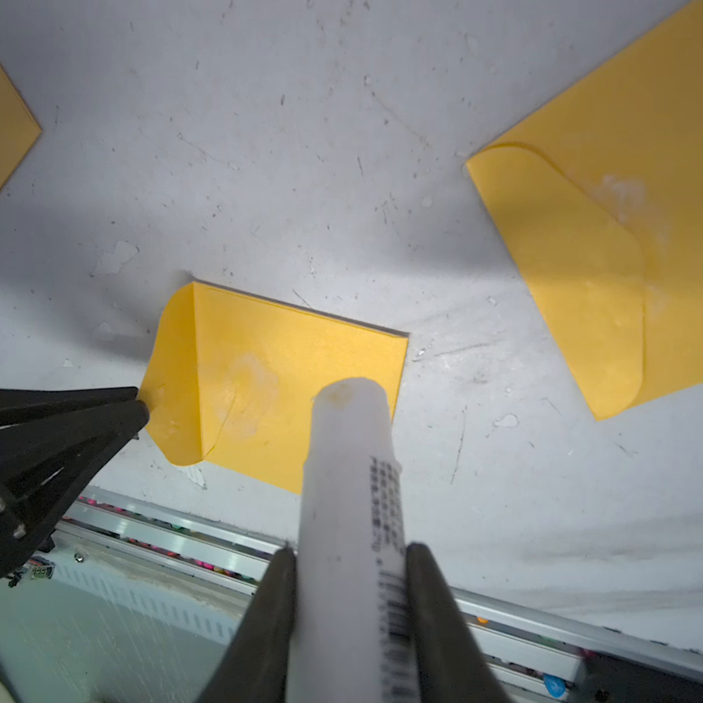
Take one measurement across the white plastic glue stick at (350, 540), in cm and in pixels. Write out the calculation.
Real span: about 2.2 cm
Edge pixels: (299, 540), (404, 540)
Apparent span = 404 - 299 = 105 px
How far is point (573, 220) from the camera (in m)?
0.139
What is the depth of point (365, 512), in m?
0.081
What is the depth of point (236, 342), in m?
0.205
